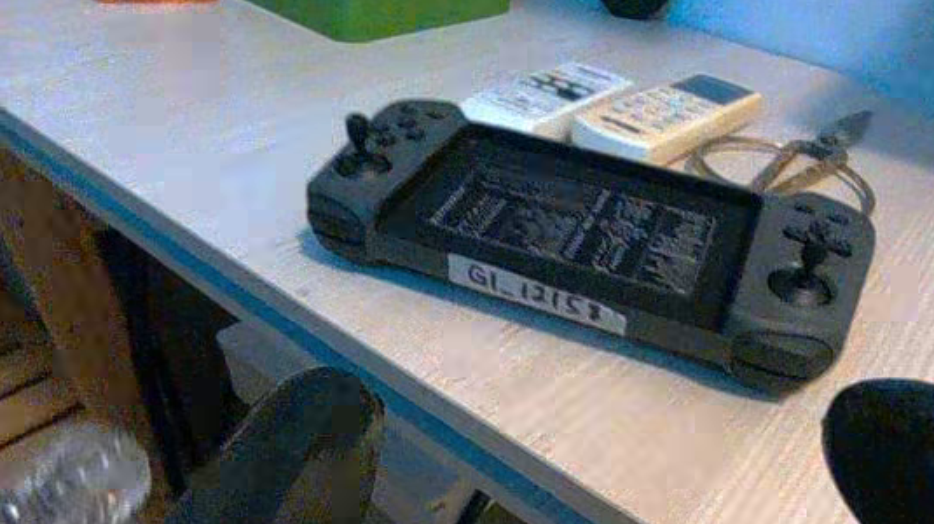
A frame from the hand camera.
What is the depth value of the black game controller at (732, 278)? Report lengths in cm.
24.6
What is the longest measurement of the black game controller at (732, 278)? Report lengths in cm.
20.0
